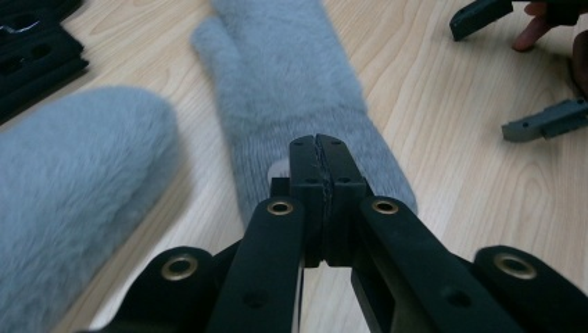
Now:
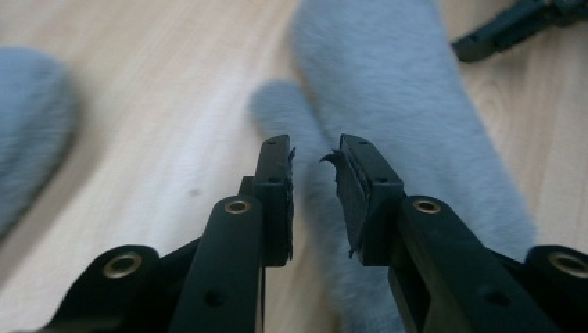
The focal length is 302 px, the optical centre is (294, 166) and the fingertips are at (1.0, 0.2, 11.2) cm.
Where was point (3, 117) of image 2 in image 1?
[136, 152]
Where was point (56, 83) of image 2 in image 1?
[174, 124]
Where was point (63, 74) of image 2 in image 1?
[177, 115]
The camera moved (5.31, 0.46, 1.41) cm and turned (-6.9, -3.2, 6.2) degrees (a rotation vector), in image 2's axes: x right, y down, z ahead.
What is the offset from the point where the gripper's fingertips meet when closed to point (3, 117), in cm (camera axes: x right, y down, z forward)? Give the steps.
Same point in image 1: (136, 152)
Lens distortion: small
Corrected for the turn = (136, 152) rotated by (6.9, 3.2, -6.2) degrees = (153, 132)
Disparity in x = 153 − 3 = 150 px
Pixels from centre = 153 − 294 = -141 px
Depth = (focal length × move right − pixels from centre × move ahead) ÷ disparity = (302 × 5.31 − (-141) × 1.41) ÷ 150 = (1603.62 − (-198.81)) ÷ 150 = 1802.43 ÷ 150 = 12.0 cm
Right of the camera = (x − centre x) × depth ÷ focal length = (3 − 294) × 12.0 ÷ 302 = -11.6 cm
Down from the camera = (y − centre y) × depth ÷ focal length = (117 − 166) × 12.0 ÷ 302 = -1.9 cm
From the fingertips = (right, down, depth) − fingertips = (-11.6, -1.9, 12.0) − (1.0, 0.2, 11.2) = (-12.6, -2.1, 0.8) cm
Between the fingers? no
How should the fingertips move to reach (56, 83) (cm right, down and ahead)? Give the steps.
Same point in image 1: (174, 124)
Lens distortion: small
Corrected for the turn = (174, 124) rotated by (6.9, 3.2, -6.2) degrees = (185, 100)
Disparity in x = 185 − 56 = 129 px
Pixels from centre = 185 − 294 = -109 px
Depth = (focal length × move right − pixels from centre × move ahead) ÷ disparity = (302 × 5.31 − (-109) × 1.41) ÷ 129 = (1603.62 − (-153.69)) ÷ 129 = 1757.31 ÷ 129 = 13.6 cm
Right of the camera = (x − centre x) × depth ÷ focal length = (56 − 294) × 13.6 ÷ 302 = -10.7 cm
Down from the camera = (y − centre y) × depth ÷ focal length = (83 − 166) × 13.6 ÷ 302 = -3.7 cm
From the fingertips = (right, down, depth) − fingertips = (-10.7, -3.7, 13.6) − (1.0, 0.2, 11.2) = (-11.7, -3.9, 2.4) cm
Between the fingers? no
